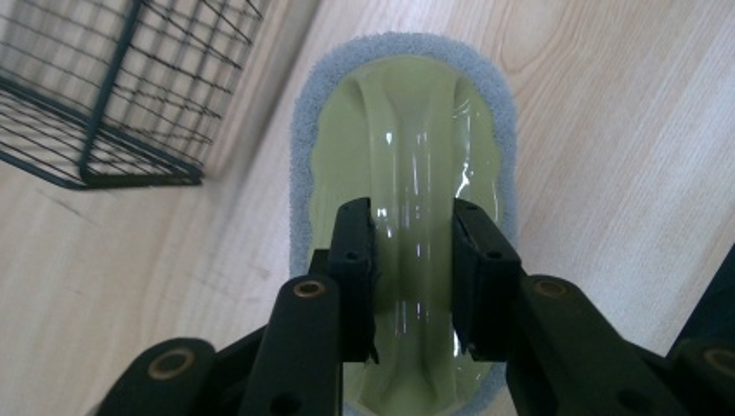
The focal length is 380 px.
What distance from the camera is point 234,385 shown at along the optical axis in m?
0.063

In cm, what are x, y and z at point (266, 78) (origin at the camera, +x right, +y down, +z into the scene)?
(-5.2, -6.7, 19.3)

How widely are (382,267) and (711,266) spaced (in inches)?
7.20

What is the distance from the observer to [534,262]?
187 mm

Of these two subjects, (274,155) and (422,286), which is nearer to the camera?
(422,286)

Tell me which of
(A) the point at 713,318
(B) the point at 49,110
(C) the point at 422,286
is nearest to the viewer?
(C) the point at 422,286

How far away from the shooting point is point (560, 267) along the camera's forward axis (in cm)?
18.5

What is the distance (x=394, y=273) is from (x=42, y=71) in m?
0.235

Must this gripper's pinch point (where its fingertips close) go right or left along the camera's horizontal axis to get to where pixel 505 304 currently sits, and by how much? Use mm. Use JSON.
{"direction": "right", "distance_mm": 18}

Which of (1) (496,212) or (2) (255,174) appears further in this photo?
(2) (255,174)

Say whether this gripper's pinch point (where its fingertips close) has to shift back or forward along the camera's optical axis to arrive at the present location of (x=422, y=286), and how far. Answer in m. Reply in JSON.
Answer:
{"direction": "back", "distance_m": 0.025}

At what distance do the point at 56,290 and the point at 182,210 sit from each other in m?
0.095

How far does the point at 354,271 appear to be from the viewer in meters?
0.074

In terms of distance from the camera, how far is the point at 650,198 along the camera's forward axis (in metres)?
0.178

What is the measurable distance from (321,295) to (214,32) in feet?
0.566

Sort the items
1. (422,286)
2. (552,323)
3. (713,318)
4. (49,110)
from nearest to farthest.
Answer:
(552,323), (422,286), (713,318), (49,110)

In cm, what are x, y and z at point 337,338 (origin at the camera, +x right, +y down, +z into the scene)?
(-0.5, 2.0, 5.9)

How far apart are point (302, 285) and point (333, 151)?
0.042 metres

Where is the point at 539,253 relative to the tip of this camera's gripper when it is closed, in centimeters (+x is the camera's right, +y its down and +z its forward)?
(7.6, 1.5, 7.3)

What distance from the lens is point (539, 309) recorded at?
6.6cm

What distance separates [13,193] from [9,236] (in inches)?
1.01

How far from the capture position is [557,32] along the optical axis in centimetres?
17.6

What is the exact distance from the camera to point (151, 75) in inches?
7.77

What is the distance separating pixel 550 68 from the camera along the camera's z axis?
7.02 inches

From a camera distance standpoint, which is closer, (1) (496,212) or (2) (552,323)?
(2) (552,323)

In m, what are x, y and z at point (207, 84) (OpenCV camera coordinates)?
(-0.084, -0.065, 0.195)

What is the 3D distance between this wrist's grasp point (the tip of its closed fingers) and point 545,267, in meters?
0.110
